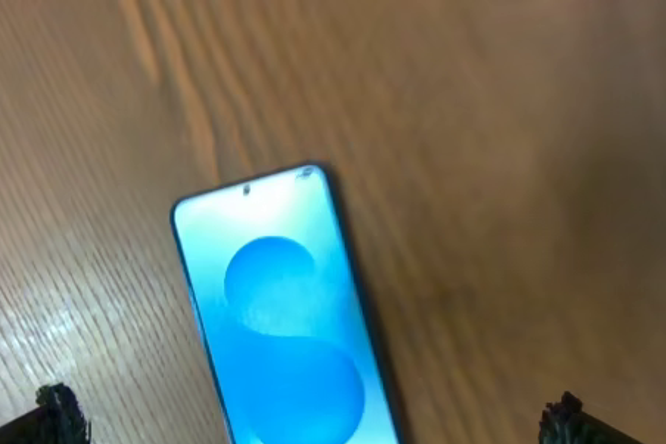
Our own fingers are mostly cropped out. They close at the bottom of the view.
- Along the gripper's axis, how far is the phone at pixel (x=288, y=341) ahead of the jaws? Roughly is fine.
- 11 cm
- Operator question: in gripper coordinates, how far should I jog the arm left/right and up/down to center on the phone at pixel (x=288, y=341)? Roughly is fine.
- 1 cm left; 6 cm down
